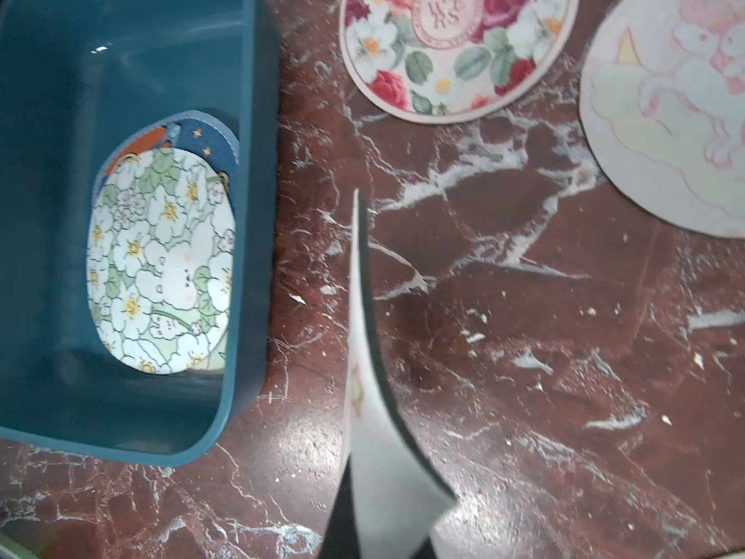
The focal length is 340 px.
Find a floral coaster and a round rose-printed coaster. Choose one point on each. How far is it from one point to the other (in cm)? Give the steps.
Floral coaster: pixel (160, 233), depth ≈ 29.0 cm
Round rose-printed coaster: pixel (449, 38), depth ≈ 26.6 cm
Offset across the image ≈ 27.5 cm
Depth offset = 29.0 - 26.6 = 2.4 cm
Distance = √(offset across the image² + depth offset²) = √(27.5² + 2.4²) = 27.6 cm
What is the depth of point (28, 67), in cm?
30.3
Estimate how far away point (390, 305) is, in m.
0.27
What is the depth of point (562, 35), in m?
0.25
